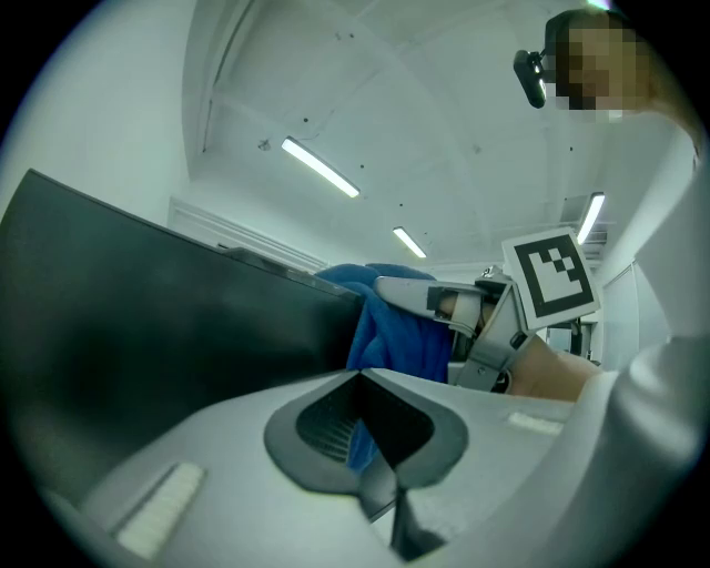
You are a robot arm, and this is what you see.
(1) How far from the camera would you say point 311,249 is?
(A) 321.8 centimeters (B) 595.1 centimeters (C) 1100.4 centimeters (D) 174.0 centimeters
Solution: A
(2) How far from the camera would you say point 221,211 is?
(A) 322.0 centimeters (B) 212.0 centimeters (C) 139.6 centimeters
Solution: B
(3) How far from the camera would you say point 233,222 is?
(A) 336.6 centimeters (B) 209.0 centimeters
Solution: B
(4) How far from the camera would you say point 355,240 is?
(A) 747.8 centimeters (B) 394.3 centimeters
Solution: B
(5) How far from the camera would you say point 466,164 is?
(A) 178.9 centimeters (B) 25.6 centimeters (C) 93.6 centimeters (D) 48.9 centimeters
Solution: A
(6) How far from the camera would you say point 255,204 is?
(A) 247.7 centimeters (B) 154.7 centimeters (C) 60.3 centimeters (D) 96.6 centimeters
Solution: A
